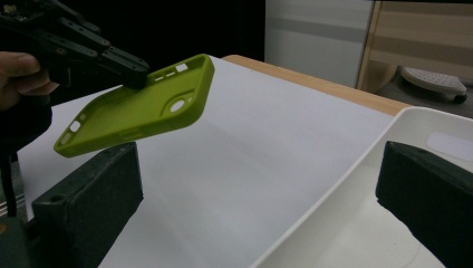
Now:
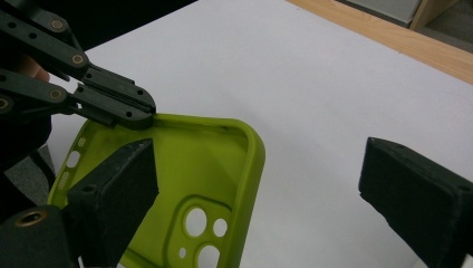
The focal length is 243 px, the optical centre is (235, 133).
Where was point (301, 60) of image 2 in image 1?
[254, 101]
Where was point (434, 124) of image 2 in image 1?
[354, 135]
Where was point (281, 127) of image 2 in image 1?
[237, 144]
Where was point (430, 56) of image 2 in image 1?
[351, 98]
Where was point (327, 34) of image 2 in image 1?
[274, 85]
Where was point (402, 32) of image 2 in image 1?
[331, 85]
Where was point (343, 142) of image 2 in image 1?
[286, 150]
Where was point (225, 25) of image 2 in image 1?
hidden
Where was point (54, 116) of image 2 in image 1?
[31, 148]
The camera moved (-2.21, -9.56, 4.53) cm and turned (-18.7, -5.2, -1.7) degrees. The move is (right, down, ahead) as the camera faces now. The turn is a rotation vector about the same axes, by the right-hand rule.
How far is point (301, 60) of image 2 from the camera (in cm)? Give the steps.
Same point in image 1: (254, 101)
Lens distortion: small
Corrected for the turn = (254, 101) rotated by (18.7, 5.2, 1.7) degrees = (282, 13)
Disparity in y = 13 - 60 = -47 px
Pixels from centre = 13 - 133 = -120 px
Depth = (focal length * move down - pixels from centre * move ahead) / disparity = (243 * (-9.56) - (-120) * 4.53) / (-47) = (-2323.08 - (-543.6)) / (-47) = -1779.48 / (-47) = 37.9 cm
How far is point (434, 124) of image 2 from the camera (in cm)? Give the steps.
Same point in image 1: (354, 135)
Lens distortion: small
Corrected for the turn = (354, 135) rotated by (18.7, 5.2, 1.7) degrees = (391, 55)
Disparity in y = 55 - 124 = -69 px
Pixels from centre = 55 - 133 = -78 px
Depth = (focal length * move down - pixels from centre * move ahead) / disparity = (243 * (-9.56) - (-78) * 4.53) / (-69) = (-2323.08 - (-353.34)) / (-69) = -1969.74 / (-69) = 28.5 cm
